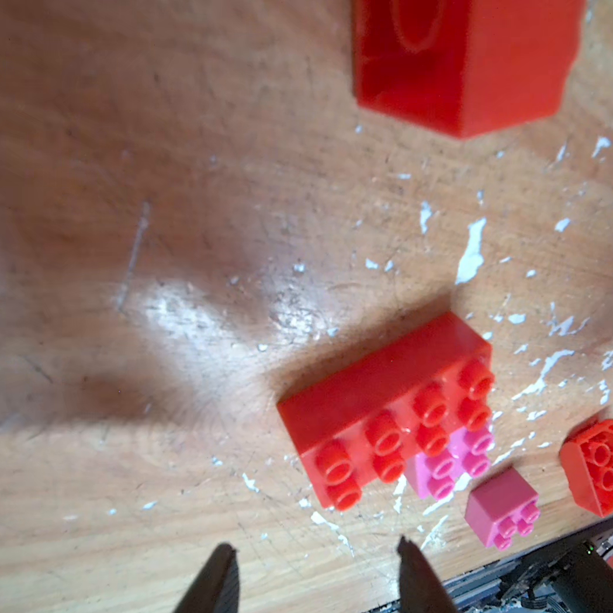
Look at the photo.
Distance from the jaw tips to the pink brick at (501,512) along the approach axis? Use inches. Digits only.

3.4

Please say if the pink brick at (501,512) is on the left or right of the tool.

right

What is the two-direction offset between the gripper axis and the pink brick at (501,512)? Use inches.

right 4.0; down 3.3

